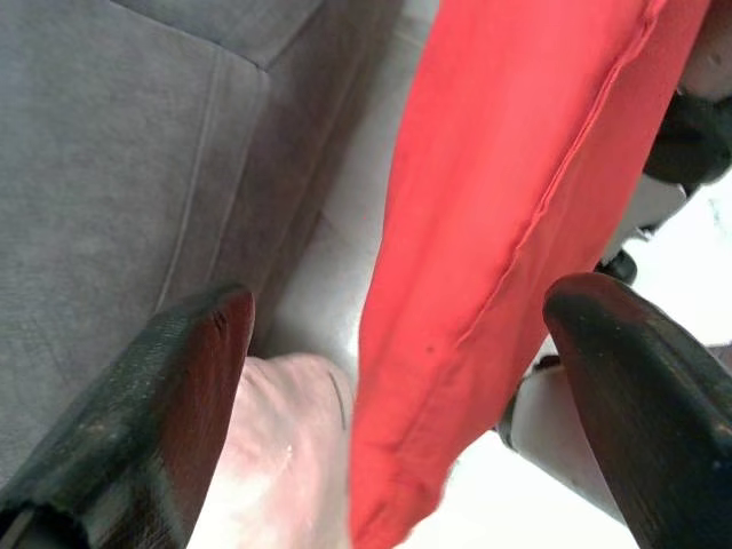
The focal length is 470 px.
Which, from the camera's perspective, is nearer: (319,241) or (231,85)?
(231,85)

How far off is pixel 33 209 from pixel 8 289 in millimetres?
59

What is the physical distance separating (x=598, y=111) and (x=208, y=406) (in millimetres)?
101

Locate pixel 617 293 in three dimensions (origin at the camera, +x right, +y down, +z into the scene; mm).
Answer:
(46, 3, 84)

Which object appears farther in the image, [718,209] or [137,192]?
[718,209]

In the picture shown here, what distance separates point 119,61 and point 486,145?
1.137ft

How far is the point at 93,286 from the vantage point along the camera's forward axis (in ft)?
1.09

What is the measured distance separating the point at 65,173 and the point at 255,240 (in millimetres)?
163

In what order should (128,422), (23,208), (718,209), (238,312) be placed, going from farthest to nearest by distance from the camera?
(718,209)
(23,208)
(238,312)
(128,422)

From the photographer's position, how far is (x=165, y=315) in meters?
0.08

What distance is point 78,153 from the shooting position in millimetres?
334

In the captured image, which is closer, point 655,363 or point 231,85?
point 655,363

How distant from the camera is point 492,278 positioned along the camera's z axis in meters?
0.12

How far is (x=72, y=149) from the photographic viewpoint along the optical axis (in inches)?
13.14

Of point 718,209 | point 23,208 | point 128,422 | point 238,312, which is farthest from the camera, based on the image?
point 718,209

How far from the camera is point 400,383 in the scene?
0.14m

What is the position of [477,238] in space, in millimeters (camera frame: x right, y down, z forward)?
(27, -9, 116)

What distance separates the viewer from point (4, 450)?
0.32 meters

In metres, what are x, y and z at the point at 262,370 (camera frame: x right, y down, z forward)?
(-0.108, 0.098, 0.474)

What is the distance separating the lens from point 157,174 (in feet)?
1.14

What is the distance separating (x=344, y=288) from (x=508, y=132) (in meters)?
0.63

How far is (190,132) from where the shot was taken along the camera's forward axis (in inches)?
14.13

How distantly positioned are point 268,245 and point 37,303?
203 mm
